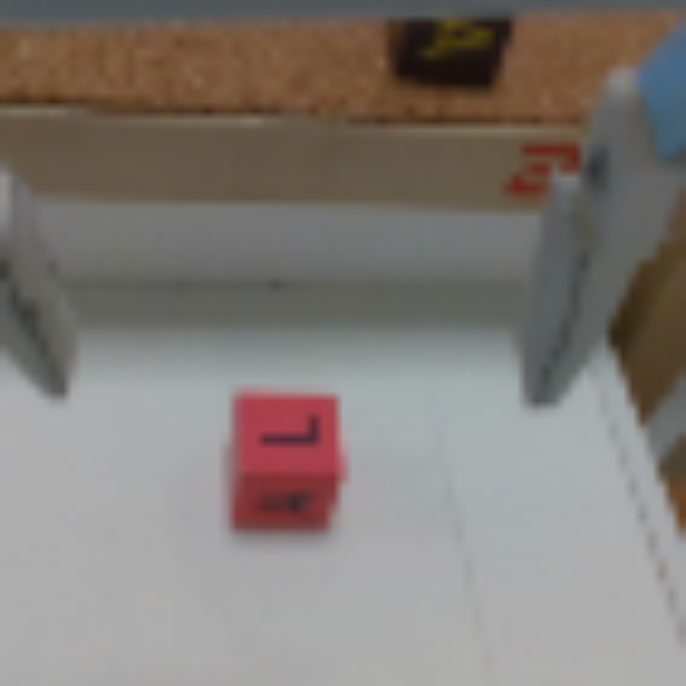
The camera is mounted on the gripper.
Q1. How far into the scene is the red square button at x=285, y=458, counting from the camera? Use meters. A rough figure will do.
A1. Approx. 0.33 meters.

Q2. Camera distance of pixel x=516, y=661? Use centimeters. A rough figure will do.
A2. Approx. 34 centimeters.

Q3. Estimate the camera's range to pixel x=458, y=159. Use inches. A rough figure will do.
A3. Approx. 14 inches.

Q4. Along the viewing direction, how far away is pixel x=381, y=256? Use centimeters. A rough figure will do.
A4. Approx. 42 centimeters.

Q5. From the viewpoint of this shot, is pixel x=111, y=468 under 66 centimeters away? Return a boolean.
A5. True

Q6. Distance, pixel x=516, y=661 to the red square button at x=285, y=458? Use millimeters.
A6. Approx. 103 millimeters.

